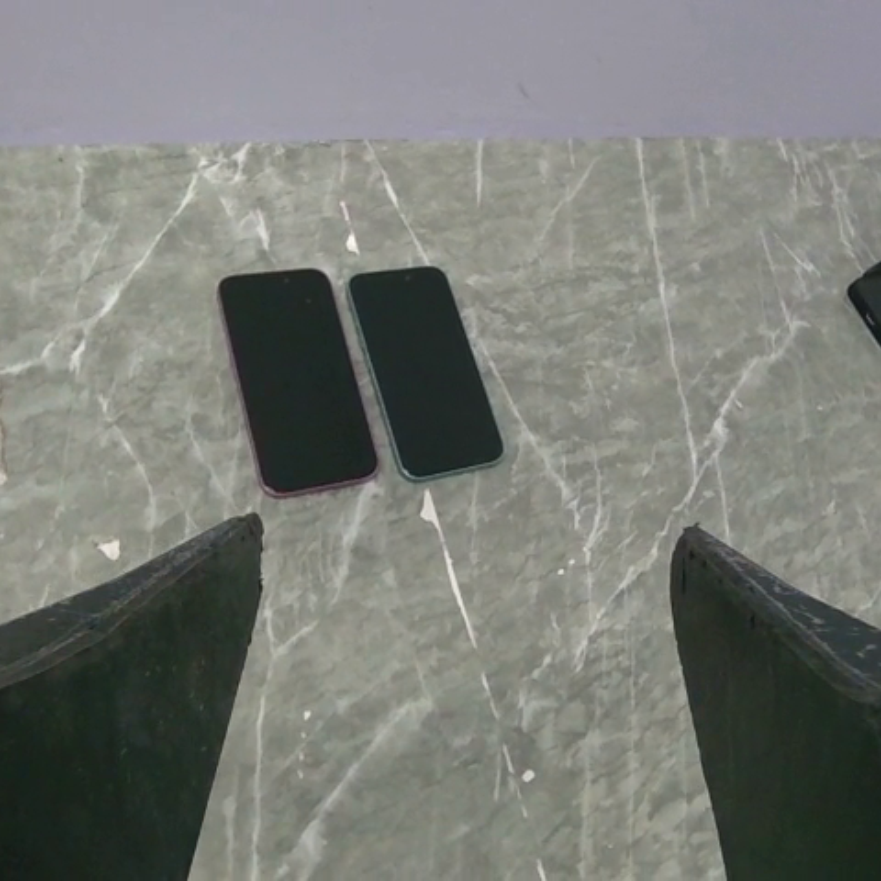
Query: Find the left/right offset of the phone at x=312, y=445 relative to the tips of the gripper. No need to be exact.
Result: Left: 11 cm.
Query: How much approach distance remains between the fingertips and the phone at x=312, y=445? No need to be exact.
Result: Approx. 22 cm.
